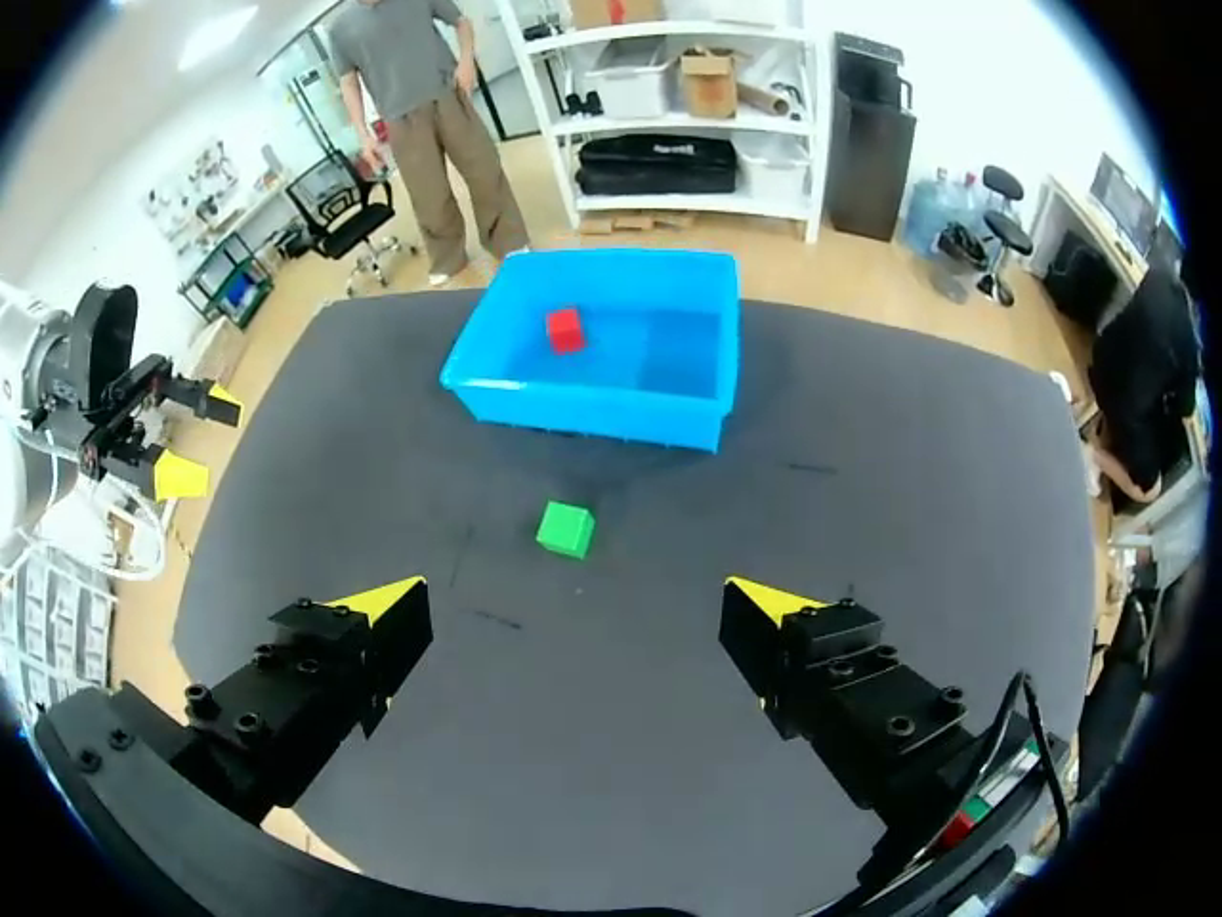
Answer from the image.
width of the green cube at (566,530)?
It measures about 36 mm.
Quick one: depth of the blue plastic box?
Its depth is about 356 mm.
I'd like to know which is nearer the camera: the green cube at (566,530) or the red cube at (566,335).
Pretty sure it's the green cube.
